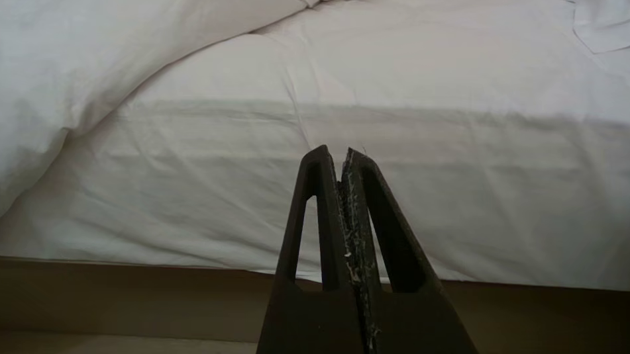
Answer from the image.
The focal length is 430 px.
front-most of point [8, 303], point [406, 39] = Point [406, 39].
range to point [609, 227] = 18.3 inches.
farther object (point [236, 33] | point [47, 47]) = Point [236, 33].
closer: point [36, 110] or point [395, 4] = Point [36, 110].
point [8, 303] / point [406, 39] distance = 32.4 inches.
